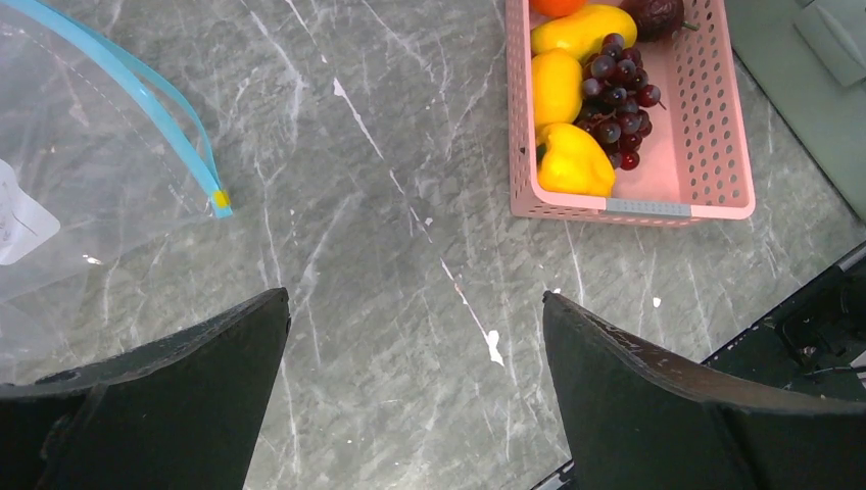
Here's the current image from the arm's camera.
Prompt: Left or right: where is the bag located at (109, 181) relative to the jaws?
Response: left

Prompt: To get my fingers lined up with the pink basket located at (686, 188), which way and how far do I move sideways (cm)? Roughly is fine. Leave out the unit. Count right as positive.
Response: +27

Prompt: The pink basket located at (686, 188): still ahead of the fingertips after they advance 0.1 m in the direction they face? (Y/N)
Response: Y

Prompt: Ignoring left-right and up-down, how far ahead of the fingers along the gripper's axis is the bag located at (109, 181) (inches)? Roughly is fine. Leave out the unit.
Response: 8

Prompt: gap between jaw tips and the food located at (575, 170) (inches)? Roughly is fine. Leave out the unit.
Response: 11

